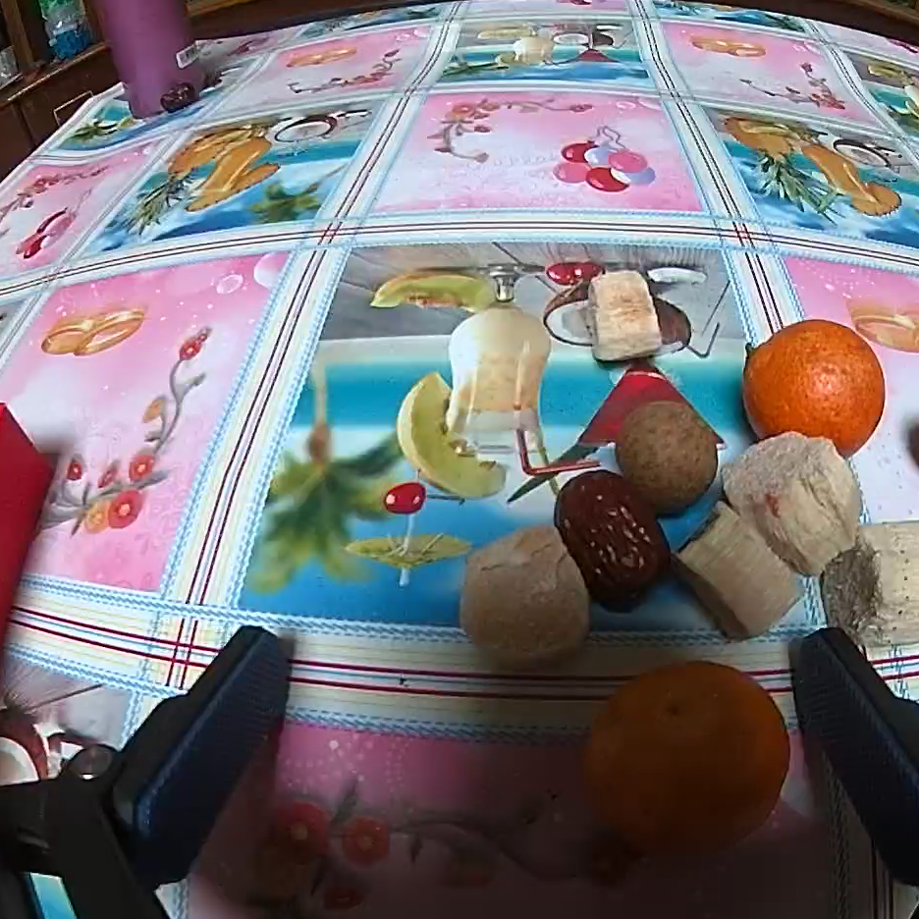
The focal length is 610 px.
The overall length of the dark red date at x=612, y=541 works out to 1.0 inches.
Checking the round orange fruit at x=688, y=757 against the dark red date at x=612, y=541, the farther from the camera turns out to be the dark red date.
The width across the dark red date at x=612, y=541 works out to 0.7 inches.
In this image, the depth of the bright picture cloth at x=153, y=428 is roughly 5.7 inches.
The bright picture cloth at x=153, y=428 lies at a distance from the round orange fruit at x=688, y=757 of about 6.0 inches.
